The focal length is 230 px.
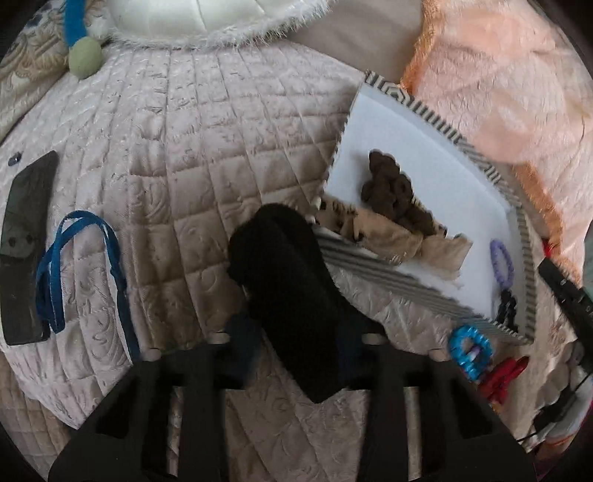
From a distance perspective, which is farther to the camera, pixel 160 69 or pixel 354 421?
pixel 160 69

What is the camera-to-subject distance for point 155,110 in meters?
0.15

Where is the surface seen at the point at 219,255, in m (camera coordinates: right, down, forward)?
(-0.043, 0.007, 0.128)

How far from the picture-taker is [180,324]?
10.5 cm

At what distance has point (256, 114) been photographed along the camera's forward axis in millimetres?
176

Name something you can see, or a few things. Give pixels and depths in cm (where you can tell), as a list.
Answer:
- blue strap [55, 268]
- quilted bedspread [166, 148]: 14.0 cm
- dark phone [27, 244]

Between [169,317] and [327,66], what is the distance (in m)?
0.35

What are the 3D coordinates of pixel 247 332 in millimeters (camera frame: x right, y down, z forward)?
(-18, 34, 82)

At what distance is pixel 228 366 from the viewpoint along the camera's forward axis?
0.219ft

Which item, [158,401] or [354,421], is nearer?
[158,401]

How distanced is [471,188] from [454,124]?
148 millimetres

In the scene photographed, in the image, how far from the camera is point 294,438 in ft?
0.32

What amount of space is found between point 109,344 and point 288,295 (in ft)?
0.36

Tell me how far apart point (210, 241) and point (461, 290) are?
214 mm

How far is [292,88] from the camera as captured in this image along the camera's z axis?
0.20 metres

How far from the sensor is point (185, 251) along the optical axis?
4.80 inches

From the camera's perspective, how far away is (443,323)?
152mm
